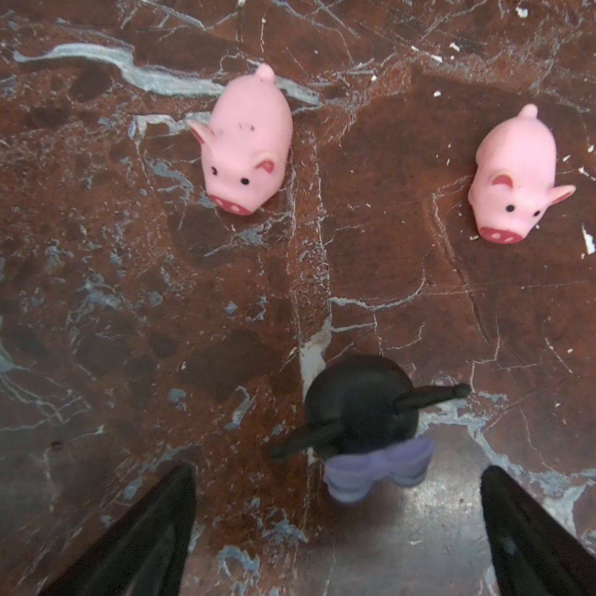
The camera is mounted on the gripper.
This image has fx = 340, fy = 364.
Tell me whether the dark figurine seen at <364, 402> is above or below the gripper axis in the wrist view, and how far. Give it in cm. A rough figure will do. Spell it out.
Two centimetres up.
How far forward of the tool tip is the dark figurine, along the tool axis? Give it in cm. A rough figure will do. Spell it out.
One centimetre.
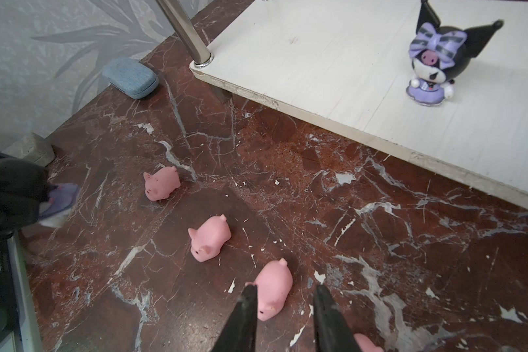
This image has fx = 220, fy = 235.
How far forward of the tool tip is the small pig toy seen at <213, 234>, along the tool axis? Give it in cm. A rough figure will do. Spell it out.
Eleven centimetres.
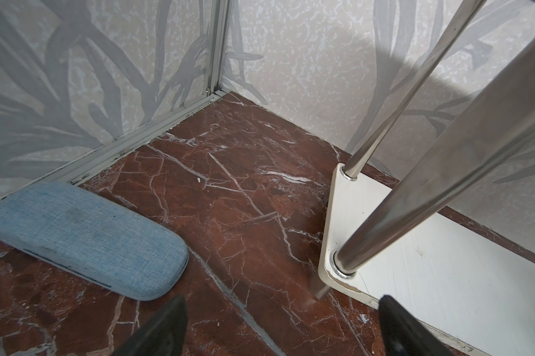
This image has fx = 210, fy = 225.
How far forward of the tool tip is the grey-blue woven-fabric case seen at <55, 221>, along the tool axis? Give it in cm. A rough figure will do. Spell it out.
Nine centimetres.
